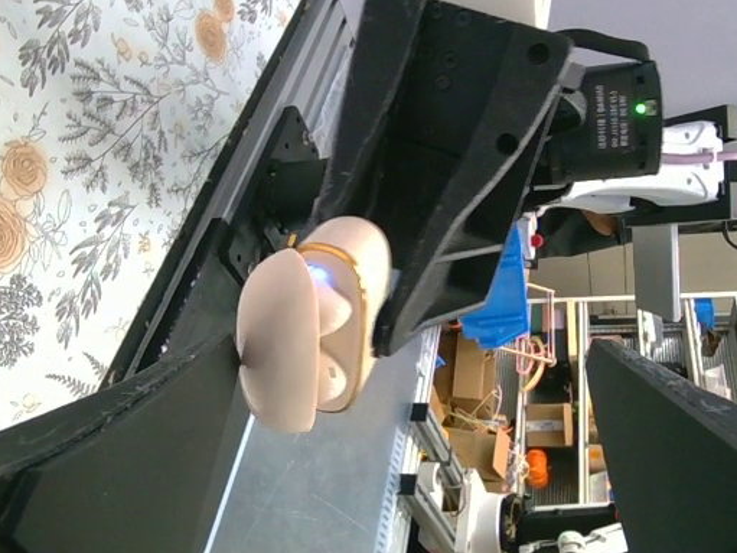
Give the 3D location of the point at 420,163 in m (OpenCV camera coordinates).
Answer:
(0.020, -0.043, 0.236)

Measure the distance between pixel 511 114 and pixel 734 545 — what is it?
15.3cm

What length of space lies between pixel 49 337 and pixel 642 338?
4499 millimetres

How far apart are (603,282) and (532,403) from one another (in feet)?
3.438

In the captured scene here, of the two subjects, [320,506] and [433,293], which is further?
[320,506]

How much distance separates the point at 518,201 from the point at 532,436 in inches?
165.51

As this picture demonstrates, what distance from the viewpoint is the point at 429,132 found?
0.232m

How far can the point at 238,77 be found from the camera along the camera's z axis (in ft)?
1.808

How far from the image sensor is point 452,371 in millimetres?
3916

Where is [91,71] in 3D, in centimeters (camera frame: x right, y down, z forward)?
(-17.2, -12.8, 39.8)

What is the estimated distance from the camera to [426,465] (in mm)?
960

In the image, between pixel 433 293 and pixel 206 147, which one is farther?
pixel 206 147

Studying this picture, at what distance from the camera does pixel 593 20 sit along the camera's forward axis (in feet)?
2.302

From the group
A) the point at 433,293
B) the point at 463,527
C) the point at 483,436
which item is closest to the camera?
the point at 433,293

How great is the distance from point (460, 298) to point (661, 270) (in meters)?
0.963

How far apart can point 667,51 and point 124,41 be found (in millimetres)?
607

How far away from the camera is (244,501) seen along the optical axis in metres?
0.519

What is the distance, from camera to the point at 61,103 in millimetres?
376

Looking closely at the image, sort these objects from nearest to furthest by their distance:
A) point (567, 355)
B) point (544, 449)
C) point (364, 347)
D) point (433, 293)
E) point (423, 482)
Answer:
1. point (364, 347)
2. point (433, 293)
3. point (423, 482)
4. point (544, 449)
5. point (567, 355)

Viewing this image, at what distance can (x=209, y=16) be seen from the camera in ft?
1.695

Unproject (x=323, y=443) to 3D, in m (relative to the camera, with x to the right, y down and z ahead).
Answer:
(-0.045, 0.175, 0.657)

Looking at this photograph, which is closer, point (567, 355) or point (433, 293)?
point (433, 293)

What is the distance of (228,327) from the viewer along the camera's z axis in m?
0.515
